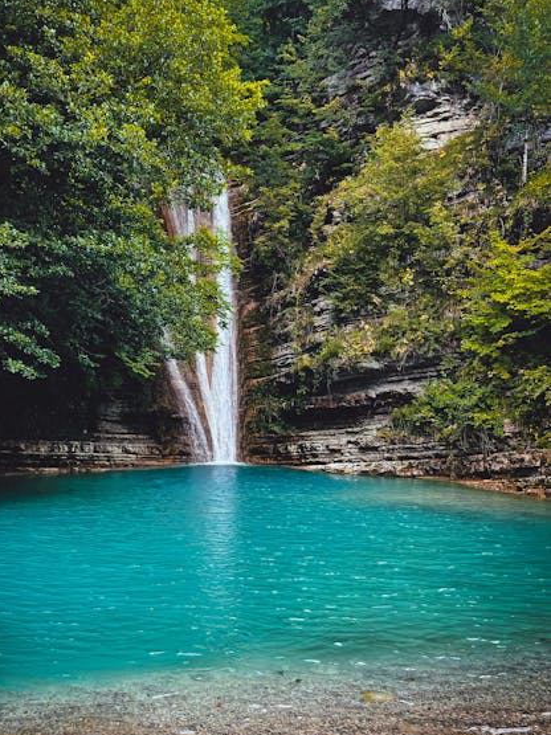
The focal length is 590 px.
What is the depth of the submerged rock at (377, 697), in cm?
413.7
